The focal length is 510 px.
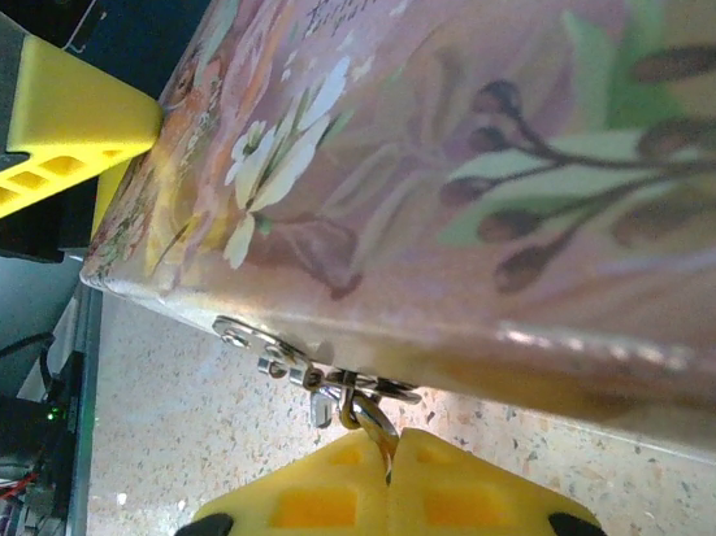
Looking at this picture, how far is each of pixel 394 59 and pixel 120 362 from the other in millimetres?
417

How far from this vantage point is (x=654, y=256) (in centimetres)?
2.6

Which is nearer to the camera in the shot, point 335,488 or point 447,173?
point 447,173

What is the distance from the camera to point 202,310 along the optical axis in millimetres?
81

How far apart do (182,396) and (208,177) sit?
0.719 feet

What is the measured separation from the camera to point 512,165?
0.117ft

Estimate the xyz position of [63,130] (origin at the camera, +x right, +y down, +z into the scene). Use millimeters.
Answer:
(-82, -39, 145)

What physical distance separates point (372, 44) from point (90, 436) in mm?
424

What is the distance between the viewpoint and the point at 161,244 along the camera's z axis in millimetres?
106

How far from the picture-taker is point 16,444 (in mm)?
403

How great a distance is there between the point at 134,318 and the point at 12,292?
0.377 m

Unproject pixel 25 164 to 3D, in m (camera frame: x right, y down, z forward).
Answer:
(-0.093, -0.029, 0.145)

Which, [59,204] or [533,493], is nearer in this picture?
[533,493]

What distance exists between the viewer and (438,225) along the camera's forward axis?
0.039 meters

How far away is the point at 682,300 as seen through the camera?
0.024 meters

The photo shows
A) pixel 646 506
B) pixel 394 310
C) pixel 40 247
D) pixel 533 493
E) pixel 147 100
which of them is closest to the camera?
pixel 394 310

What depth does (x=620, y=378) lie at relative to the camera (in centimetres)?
2.6

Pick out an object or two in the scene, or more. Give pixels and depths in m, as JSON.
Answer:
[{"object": "padlock", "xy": [346, 400], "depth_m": 0.093}]
